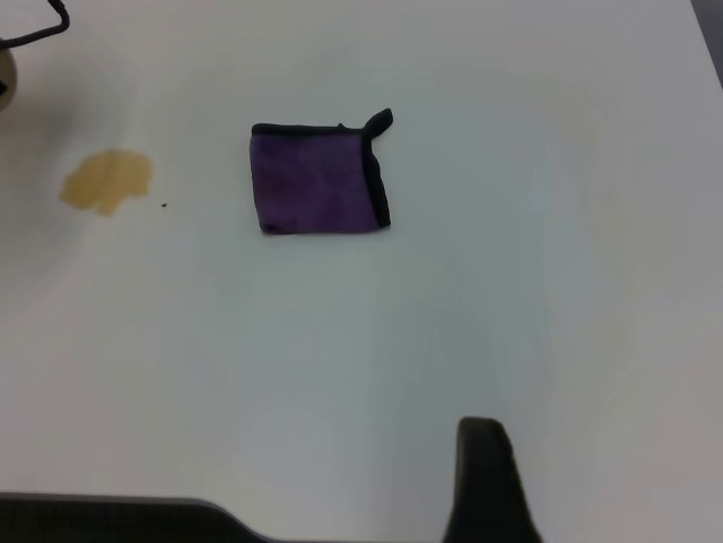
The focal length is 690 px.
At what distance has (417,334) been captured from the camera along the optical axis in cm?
53.0

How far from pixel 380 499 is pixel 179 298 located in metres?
0.221

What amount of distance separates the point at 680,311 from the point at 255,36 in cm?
48.0

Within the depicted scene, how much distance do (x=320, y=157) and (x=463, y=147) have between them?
5.26 inches

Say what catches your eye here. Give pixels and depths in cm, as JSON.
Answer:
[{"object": "rag", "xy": [320, 182], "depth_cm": 59.6}, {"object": "stain", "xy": [105, 182], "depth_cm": 60.5}]

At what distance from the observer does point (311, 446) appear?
0.483 metres

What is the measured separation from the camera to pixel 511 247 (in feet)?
1.888

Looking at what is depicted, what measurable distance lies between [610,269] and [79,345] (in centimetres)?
42.2

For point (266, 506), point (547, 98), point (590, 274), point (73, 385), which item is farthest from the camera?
point (547, 98)

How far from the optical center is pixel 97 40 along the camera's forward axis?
703 mm

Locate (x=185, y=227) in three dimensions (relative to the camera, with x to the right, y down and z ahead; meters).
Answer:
(-0.143, -0.042, 0.581)

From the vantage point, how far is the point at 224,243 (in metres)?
0.573

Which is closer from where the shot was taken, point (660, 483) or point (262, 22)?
point (660, 483)

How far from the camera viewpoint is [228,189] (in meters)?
0.603

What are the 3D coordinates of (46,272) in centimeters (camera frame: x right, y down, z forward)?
(-24.8, -0.4, 55.6)

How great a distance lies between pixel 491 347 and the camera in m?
0.525

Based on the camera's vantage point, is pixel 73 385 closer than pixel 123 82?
Yes

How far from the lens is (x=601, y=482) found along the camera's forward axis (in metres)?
0.472
